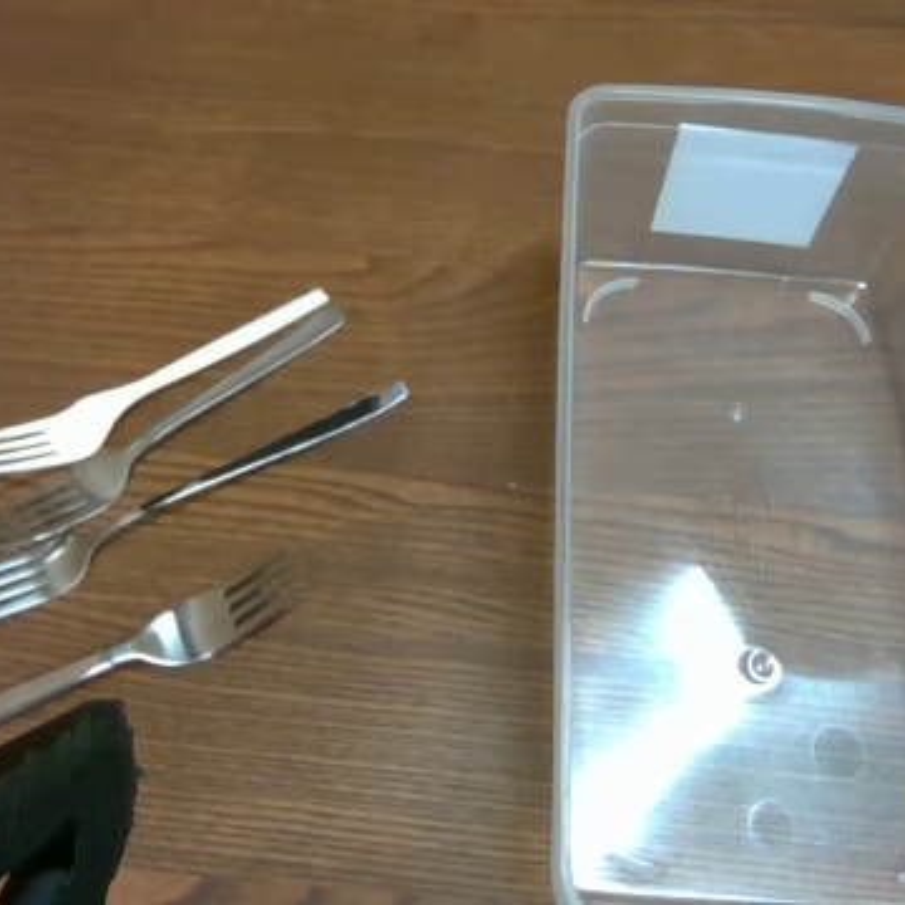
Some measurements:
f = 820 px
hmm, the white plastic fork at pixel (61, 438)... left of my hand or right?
Left.
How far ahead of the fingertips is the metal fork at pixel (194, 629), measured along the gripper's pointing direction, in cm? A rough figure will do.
Approx. 18 cm.
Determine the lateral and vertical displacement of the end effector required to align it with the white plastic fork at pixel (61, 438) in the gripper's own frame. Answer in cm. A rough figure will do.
Left: 20 cm, down: 7 cm.
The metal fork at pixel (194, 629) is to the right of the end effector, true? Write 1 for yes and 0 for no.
0
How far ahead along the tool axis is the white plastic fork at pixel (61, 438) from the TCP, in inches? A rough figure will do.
Approx. 10 in.
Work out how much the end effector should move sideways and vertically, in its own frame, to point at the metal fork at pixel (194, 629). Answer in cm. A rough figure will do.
Left: 13 cm, down: 13 cm.
